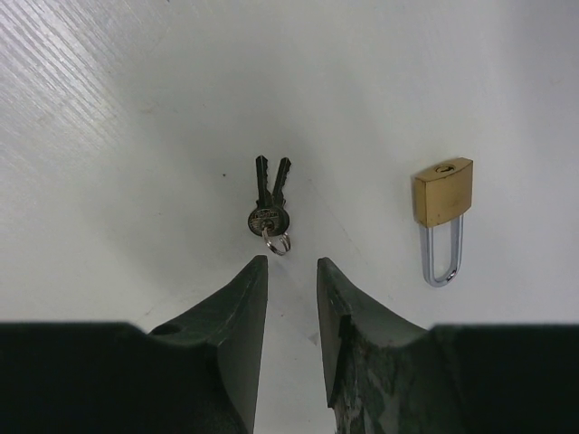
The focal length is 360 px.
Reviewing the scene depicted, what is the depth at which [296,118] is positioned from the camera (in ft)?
0.462

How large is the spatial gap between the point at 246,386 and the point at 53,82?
108 mm

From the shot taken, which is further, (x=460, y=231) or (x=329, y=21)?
(x=460, y=231)

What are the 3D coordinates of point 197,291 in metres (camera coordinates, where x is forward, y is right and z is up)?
(0.151, -0.041, -0.030)

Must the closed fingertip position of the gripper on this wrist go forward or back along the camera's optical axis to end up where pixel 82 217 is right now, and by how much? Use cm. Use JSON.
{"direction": "back", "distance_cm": 2.4}

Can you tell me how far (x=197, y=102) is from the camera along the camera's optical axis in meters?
0.126

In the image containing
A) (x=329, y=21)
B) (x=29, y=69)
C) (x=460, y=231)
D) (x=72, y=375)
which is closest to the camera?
(x=72, y=375)

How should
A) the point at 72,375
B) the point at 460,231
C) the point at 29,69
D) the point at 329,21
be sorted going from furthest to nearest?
the point at 460,231, the point at 329,21, the point at 29,69, the point at 72,375

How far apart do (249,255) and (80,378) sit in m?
0.123

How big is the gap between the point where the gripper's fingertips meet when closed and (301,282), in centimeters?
2.3

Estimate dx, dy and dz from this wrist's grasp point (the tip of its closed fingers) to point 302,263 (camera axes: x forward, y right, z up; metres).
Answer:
(0.017, 0.005, -0.001)

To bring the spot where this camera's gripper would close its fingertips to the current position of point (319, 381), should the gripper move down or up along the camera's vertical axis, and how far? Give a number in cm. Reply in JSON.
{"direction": "down", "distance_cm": 7.1}

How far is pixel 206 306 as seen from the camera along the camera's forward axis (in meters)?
0.092

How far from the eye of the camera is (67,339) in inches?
1.31

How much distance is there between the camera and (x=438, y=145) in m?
0.171

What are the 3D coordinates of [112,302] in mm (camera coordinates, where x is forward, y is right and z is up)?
(140, -72, -32)

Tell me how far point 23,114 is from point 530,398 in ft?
0.457

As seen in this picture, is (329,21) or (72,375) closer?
(72,375)

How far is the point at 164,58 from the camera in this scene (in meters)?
0.117

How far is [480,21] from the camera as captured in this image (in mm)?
156

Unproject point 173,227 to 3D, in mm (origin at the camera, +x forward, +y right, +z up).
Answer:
(138, -47, -2)

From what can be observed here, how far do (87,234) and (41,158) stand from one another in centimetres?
3.0

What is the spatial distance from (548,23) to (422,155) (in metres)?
0.089

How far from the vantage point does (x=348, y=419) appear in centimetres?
7.2

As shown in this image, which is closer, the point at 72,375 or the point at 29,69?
the point at 72,375

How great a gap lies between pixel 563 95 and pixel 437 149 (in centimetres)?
8.5

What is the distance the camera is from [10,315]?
0.419 ft
